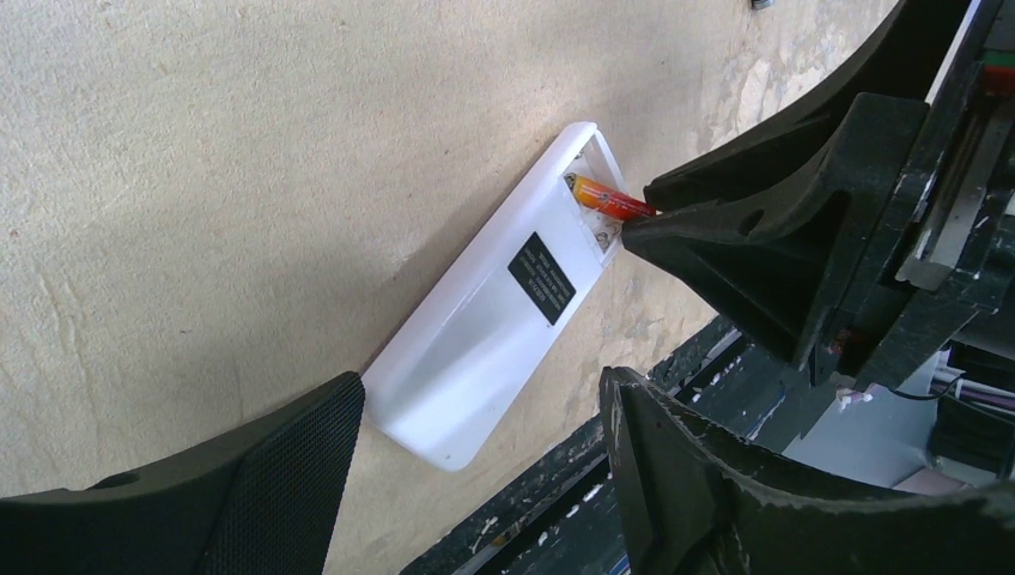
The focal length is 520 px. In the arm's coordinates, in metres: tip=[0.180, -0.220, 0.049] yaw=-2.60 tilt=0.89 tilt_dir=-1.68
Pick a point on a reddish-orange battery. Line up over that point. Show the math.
Reddish-orange battery: pixel (597, 197)
Going straight down, the gripper lands at: (445, 355)
Error right in the image: about 0.067 m
Error up in the image: about 0.052 m
Image right, in the arm's axes = (cos(yaw), sin(yaw)) = (cos(-2.60), sin(-2.60)) = (-0.857, -0.516)
Image up, in the arm's axes = (-sin(yaw), cos(yaw)) = (0.516, -0.857)
Move = error right * image right + error up * image up = 0.067 * (-0.857, -0.516) + 0.052 * (0.516, -0.857) = (-0.031, -0.079) m
Goal = tip + move = (0.180, -0.220) + (-0.031, -0.079) = (0.149, -0.299) m
Length of the move = sqrt((-0.031)^2 + (-0.079)^2) = 0.085 m
Lined up to begin with (within 0.02 m)? 0.085 >= 0.02, so no
